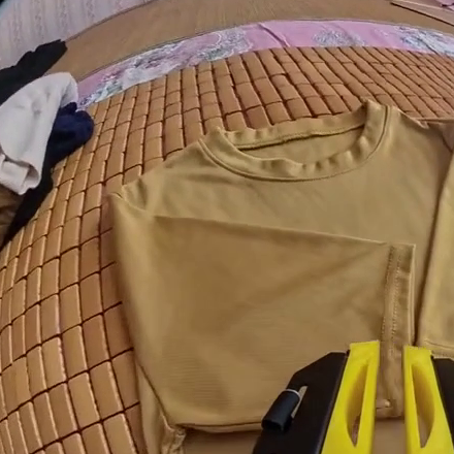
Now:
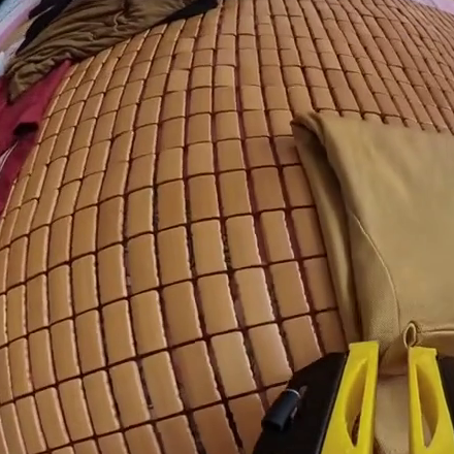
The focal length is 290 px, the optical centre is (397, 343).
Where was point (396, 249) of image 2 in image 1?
out of view
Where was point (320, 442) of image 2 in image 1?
on the gripper
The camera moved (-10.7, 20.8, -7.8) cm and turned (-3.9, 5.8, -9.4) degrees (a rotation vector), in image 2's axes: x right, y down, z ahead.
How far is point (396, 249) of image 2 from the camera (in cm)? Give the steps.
Same point in image 1: out of view, so can't triangulate
Depth by eye ≈ 21.4 cm
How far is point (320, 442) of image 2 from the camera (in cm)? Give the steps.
Same point in image 1: it moves with the camera, so can't triangulate
Depth by eye ≈ 7.7 cm
